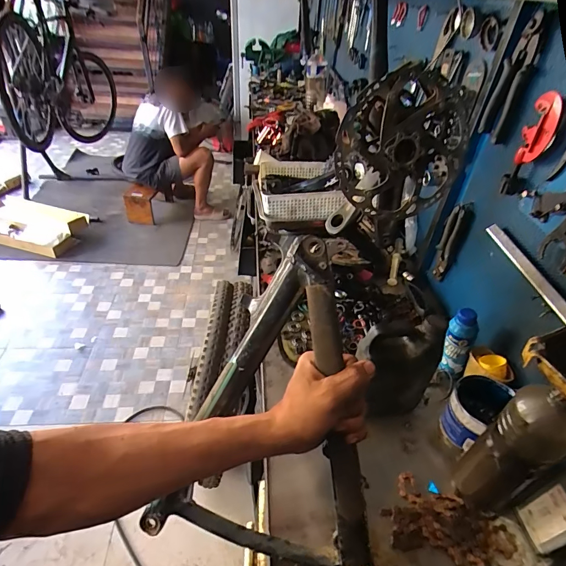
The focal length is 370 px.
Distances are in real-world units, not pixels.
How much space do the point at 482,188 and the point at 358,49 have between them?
0.889 m

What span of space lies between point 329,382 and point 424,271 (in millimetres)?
654

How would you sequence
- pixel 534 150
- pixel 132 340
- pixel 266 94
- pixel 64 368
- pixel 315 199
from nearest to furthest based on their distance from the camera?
pixel 534 150, pixel 315 199, pixel 64 368, pixel 132 340, pixel 266 94

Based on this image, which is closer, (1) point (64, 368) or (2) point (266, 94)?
(1) point (64, 368)

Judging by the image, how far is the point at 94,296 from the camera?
6.629ft

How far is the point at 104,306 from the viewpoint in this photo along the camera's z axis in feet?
6.476

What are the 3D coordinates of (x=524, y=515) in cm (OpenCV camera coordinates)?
(33.9, 32.6, 51.8)

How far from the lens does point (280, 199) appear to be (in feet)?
3.125

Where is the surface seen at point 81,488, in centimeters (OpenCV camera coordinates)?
(-17.2, 17.4, 31.2)

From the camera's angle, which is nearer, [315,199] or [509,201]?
[509,201]

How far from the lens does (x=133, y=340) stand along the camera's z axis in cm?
184.1

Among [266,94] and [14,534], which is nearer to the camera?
[14,534]

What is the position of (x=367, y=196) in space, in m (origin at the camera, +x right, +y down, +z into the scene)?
(0.125, -0.127, 0.546)

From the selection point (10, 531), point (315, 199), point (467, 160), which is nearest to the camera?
point (10, 531)

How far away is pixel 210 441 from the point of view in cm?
35.5

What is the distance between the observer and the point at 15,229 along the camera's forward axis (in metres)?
2.282

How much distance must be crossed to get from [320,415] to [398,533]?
0.295 m

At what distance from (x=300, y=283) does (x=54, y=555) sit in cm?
135.2

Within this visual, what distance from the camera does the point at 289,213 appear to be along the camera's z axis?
3.262 ft

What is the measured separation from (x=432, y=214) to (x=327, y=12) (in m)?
1.400

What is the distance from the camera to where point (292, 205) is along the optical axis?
38.36 inches

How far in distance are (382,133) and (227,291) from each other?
29.58 inches

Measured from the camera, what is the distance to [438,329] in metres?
0.558
